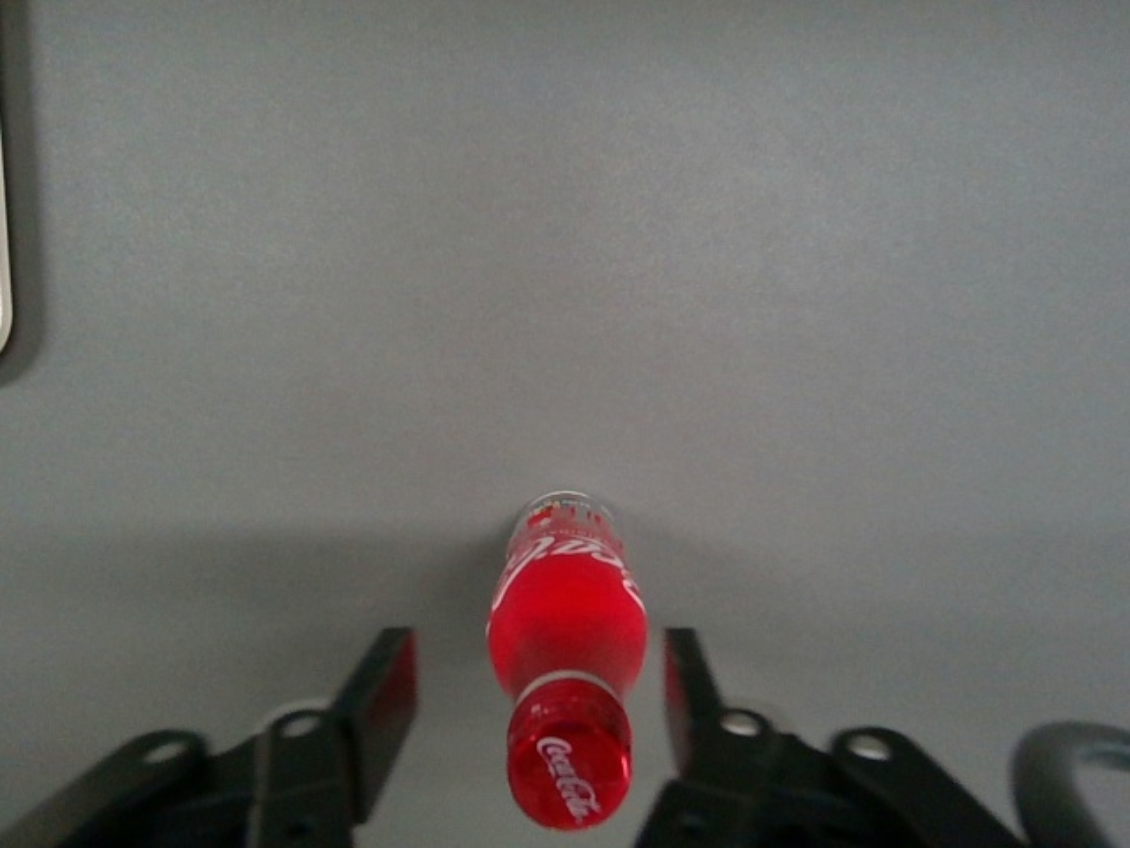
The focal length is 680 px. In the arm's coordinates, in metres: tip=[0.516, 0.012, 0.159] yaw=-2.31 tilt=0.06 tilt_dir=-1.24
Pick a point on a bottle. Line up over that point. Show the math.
Bottle: at (565, 612)
Going straight down, the gripper lands at: (535, 604)
Error right in the image ~ 0.008 m
Error up in the image ~ -0.002 m
Image right, in the arm's axes = (cos(yaw), sin(yaw)) = (cos(-2.31), sin(-2.31)) = (-0.674, -0.739)
Image up, in the arm's axes = (-sin(yaw), cos(yaw)) = (0.739, -0.674)
Move = error right * image right + error up * image up = 0.008 * (-0.674, -0.739) + (-0.002) * (0.739, -0.674) = (-0.007, -0.005) m
Target = tip + move = (0.516, 0.012) + (-0.007, -0.005) = (0.509, 0.007) m
Distance to move = sqrt((-0.007)**2 + (-0.005)**2) = 0.009 m
Lined up before moving (within 0.02 m)? 0.009 < 0.02, so yes
